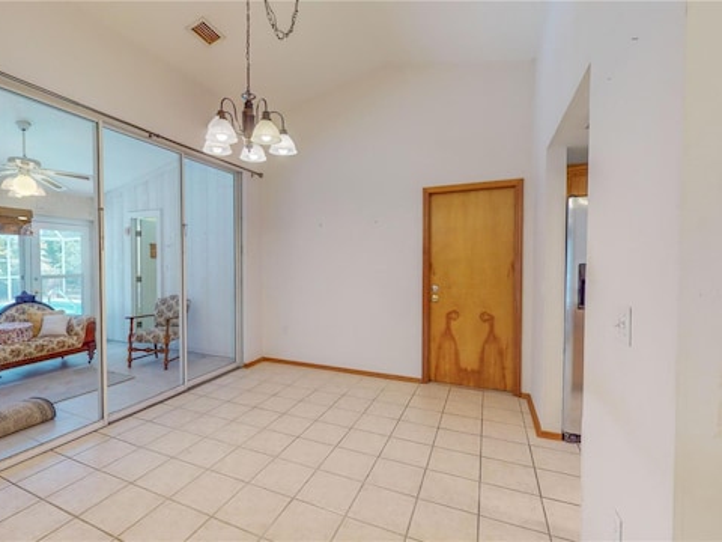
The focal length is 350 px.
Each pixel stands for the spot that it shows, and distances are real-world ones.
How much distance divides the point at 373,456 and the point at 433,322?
1740 mm

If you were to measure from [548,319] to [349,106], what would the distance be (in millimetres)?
2956

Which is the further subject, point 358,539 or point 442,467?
point 442,467

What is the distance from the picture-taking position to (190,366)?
387 centimetres

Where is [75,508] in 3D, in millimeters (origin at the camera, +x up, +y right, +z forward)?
(-1250, -1508, 1644)

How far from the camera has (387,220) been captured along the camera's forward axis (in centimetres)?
392

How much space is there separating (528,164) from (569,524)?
2819 mm

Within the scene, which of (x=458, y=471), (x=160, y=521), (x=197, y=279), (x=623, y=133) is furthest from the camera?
(x=197, y=279)

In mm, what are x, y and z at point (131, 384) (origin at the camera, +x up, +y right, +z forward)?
(-1146, -2327, 3224)

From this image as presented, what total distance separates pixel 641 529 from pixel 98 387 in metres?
3.19

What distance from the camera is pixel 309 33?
3.11 m

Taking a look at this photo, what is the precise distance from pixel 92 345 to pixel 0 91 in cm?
198

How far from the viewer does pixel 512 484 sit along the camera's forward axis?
2181 millimetres

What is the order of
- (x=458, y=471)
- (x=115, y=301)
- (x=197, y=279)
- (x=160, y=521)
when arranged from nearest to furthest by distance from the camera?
(x=160, y=521), (x=458, y=471), (x=115, y=301), (x=197, y=279)

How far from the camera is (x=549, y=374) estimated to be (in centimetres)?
281

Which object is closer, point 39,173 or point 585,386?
point 585,386

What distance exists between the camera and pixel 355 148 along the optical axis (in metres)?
3.99

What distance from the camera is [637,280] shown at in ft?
3.73

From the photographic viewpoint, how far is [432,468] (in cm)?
228

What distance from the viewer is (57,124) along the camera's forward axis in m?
2.28

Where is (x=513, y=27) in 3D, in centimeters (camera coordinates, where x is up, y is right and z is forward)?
(199, 121, 306)

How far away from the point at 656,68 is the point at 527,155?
8.72 feet

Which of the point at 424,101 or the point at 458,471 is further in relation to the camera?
the point at 424,101
